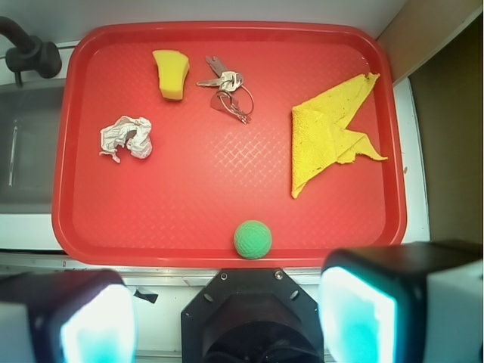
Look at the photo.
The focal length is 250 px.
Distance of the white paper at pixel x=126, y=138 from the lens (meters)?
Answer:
I'd say 0.288m.
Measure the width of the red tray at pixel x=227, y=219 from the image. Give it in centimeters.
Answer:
About 40.8cm, judging by the image.
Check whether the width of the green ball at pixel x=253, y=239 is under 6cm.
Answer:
Yes.
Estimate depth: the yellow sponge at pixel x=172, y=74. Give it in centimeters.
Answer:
The yellow sponge at pixel x=172, y=74 sits about 28.2cm away.
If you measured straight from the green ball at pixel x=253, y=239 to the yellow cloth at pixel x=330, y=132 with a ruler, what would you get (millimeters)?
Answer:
approx 149mm
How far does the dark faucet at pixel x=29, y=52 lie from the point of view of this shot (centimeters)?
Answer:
Looks like 27.3cm.
